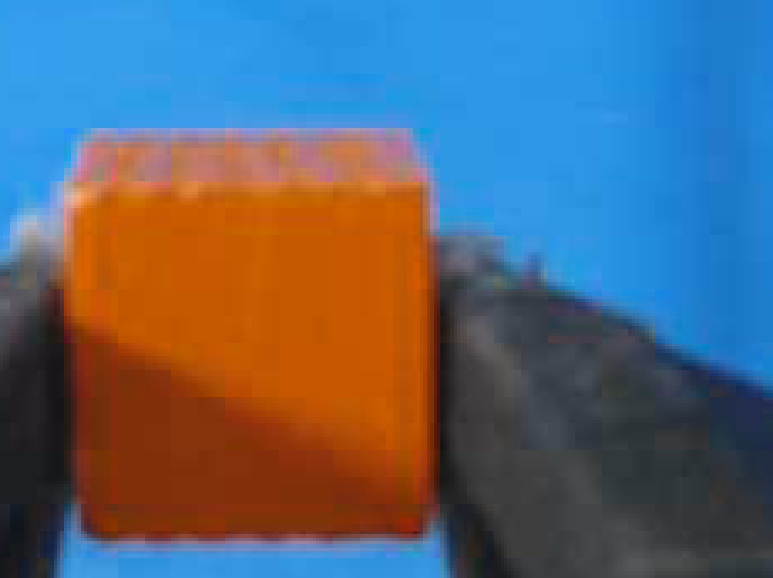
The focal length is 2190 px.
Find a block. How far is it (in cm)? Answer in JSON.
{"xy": [253, 273], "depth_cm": 14.3}
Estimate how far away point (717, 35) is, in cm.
35.9
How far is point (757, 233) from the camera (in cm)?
36.5
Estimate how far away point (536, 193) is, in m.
0.37
